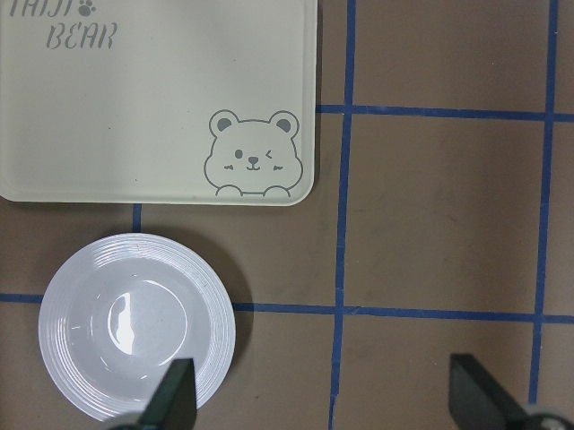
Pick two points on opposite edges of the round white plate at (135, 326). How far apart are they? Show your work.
Real span ≈ 22.2 cm
Edge pixels: (39, 336), (233, 312)
Apparent span = sqrt((233 - 39)^2 + (336 - 312)^2) = 195 px
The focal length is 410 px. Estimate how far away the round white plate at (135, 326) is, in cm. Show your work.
Depth = focal length * real span / apparent span = 410 * 22.2 / 195 = 46.7 cm
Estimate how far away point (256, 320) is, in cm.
49.7
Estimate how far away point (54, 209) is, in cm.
49.2
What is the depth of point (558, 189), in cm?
48.8
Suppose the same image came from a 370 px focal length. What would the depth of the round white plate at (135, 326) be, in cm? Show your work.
Depth = focal length * real span / apparent span = 370 * 22.2 / 195 = 42.1 cm
